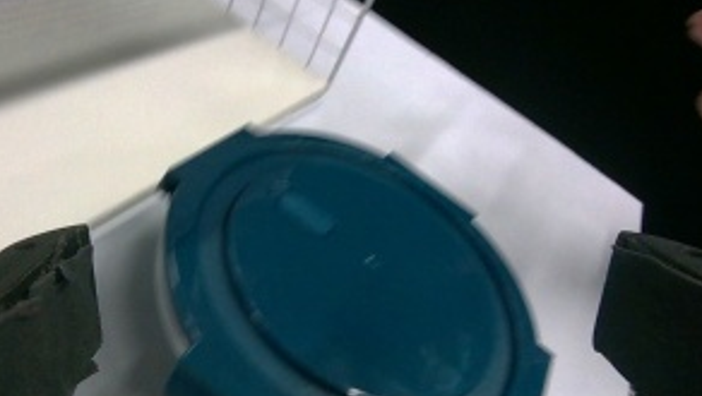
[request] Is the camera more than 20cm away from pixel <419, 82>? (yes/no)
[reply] yes
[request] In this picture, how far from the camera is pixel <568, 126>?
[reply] Close to 65.9cm.
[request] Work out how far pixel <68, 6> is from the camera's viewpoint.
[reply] Roughly 30.6cm.
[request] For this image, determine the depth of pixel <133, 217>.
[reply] 23.7cm, roughly.
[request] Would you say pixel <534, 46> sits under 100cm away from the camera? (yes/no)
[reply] yes
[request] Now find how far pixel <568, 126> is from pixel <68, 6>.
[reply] Around 55.7cm.
